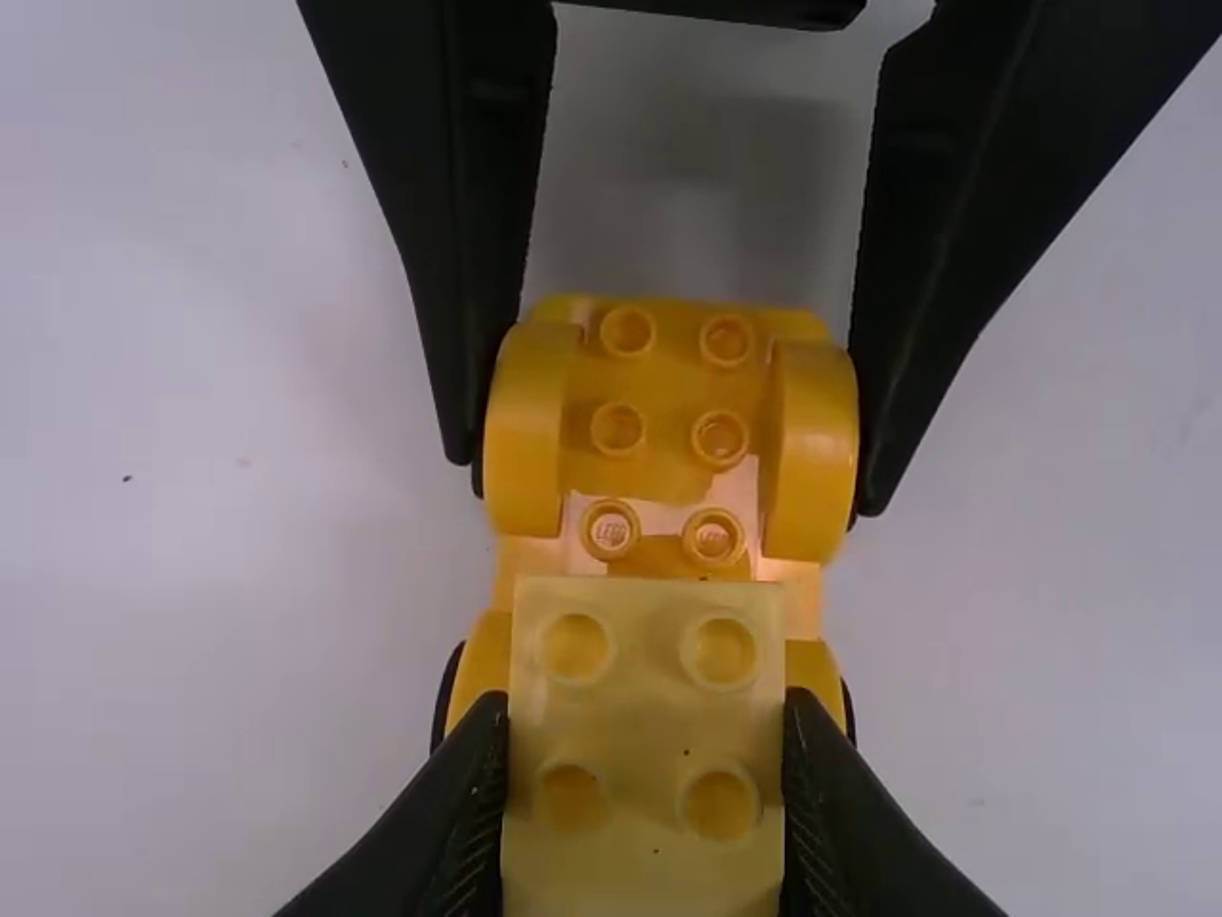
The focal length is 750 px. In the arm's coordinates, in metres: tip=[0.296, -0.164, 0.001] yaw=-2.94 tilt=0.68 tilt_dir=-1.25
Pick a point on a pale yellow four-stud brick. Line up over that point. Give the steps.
Pale yellow four-stud brick: at (650, 650)
Spot straight below the gripper: (631, 736)
Gap right in the picture ≈ 0.003 m
Gap up in the picture ≈ 0.011 m
Picture right, in the arm's axes = (cos(yaw), sin(yaw)) = (cos(-2.94), sin(-2.94)) = (-0.980, -0.200)
Picture up, in the arm's axes = (-sin(yaw), cos(yaw)) = (0.200, -0.980)
Move = gap right · picture right + gap up · picture up = 0.003 · (-0.980, -0.200) + 0.011 · (0.200, -0.980) = (-0.001, -0.011) m
Target = tip + move = (0.296, -0.164) + (-0.001, -0.011) = (0.295, -0.175) m
Length of the move = √((-0.001)² + (-0.011)²) = 0.011 m
Lined up already (within 0.02 m)? 0.011 < 0.02, so yes
